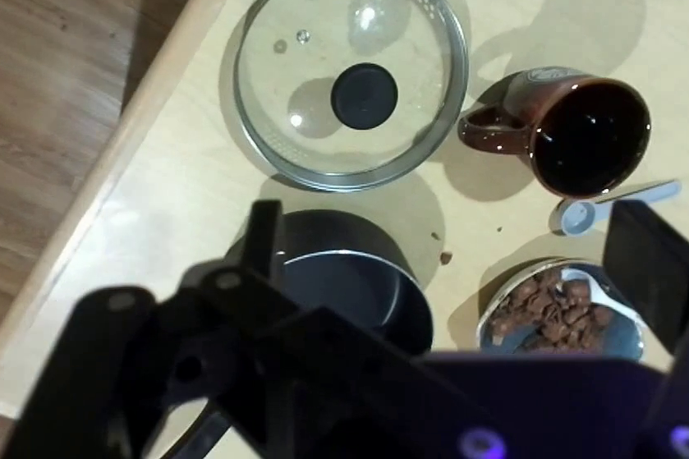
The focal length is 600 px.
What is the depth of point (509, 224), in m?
0.65
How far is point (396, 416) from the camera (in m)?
0.07
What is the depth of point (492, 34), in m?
0.56
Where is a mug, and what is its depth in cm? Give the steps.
Pixel: (567, 121)
Edges: (506, 92), (637, 164)
Size in pixels = sqrt((637 - 506)**2 + (164 - 92)**2) = 149 px
Physical size ~ 12.6 cm
Distance from the camera = focal length * physical size / size in pixels = 600 * 12.6 / 149 = 50.7 cm
